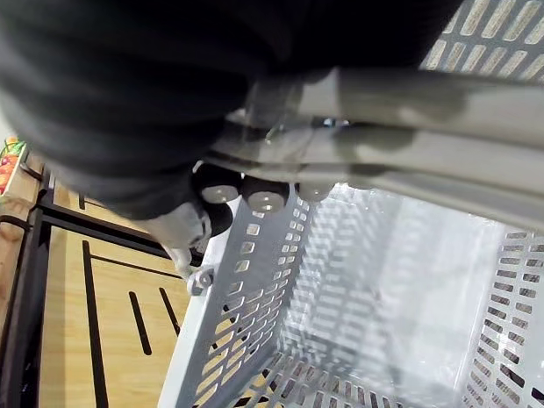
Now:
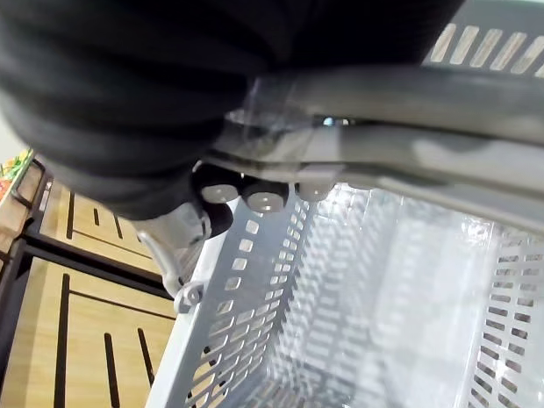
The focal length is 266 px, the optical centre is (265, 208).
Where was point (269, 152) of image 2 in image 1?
moved
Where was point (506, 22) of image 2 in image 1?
out of view
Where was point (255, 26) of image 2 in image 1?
on the gripper
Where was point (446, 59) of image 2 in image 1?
out of view
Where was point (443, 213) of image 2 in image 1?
hidden
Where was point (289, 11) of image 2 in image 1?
on the gripper
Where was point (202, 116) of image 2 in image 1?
on the gripper
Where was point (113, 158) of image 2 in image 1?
on the gripper
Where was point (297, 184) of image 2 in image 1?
on the gripper
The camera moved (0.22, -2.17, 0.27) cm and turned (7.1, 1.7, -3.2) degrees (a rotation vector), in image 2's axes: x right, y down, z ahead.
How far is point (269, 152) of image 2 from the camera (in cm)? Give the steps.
Same point in image 1: it moved, so can't triangulate
Depth by eye ≈ 7.3 cm
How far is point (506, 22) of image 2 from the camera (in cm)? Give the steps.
Same point in image 1: out of view, so can't triangulate
Depth by eye ≈ 12.8 cm
